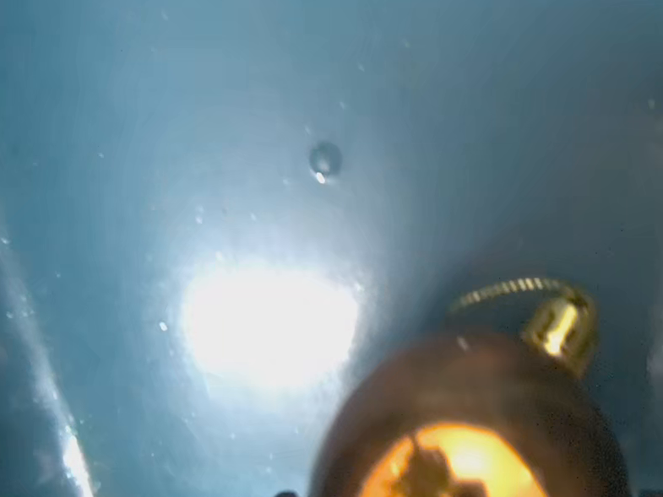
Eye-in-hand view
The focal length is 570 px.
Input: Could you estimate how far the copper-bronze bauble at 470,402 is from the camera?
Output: 8.6 cm
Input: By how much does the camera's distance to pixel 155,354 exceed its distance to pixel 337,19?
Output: 3.2 cm
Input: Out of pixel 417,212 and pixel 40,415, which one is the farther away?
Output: Pixel 40,415
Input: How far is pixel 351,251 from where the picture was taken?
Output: 11.4 cm
